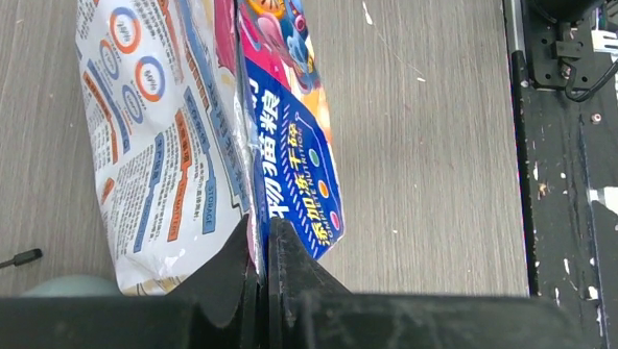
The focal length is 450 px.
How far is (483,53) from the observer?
49.0cm

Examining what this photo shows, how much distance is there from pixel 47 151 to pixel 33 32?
0.402 ft

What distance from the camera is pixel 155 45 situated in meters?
0.223

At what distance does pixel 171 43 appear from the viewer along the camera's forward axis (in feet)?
0.679

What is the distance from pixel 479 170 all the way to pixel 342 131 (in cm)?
14.1

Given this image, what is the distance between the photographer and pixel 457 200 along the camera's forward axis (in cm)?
44.9

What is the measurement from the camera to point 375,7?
0.480 m

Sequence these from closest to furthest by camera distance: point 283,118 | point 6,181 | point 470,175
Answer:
point 283,118 < point 6,181 < point 470,175

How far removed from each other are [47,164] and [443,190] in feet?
1.224

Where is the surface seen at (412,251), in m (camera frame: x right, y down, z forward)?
(0.096, 0.072, 0.431)

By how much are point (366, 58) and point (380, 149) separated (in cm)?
9.6

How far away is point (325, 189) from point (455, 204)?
0.227m

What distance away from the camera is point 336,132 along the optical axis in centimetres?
44.3

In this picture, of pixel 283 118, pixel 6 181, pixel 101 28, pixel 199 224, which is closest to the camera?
pixel 199 224

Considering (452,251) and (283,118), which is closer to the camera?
(283,118)

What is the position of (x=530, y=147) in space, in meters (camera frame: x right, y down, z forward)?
(0.222, -0.027, 0.473)

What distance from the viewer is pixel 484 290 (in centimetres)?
43.5

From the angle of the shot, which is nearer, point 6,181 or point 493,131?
point 6,181

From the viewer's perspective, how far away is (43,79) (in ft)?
1.336

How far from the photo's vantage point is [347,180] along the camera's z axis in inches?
17.13

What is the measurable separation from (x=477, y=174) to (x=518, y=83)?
11.1 centimetres

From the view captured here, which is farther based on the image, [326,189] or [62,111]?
[62,111]

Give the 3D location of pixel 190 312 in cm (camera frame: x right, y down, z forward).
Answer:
(-1.0, 1.2, 3.9)
